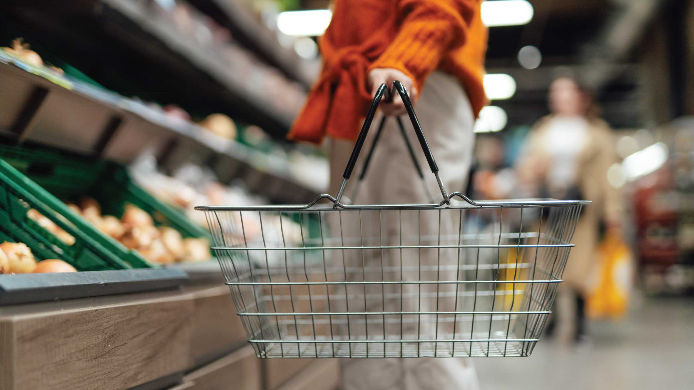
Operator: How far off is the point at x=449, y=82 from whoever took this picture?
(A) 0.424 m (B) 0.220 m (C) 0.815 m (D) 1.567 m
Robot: (C)
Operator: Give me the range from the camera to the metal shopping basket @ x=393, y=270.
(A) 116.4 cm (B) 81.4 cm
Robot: (B)
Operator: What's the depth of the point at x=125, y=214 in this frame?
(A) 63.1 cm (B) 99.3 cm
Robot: (B)
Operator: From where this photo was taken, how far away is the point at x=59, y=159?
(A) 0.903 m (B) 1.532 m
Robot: (A)
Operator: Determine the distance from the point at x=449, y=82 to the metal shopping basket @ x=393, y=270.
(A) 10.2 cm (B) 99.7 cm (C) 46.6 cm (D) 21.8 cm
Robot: (D)
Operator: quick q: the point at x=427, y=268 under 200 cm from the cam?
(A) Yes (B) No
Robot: (A)
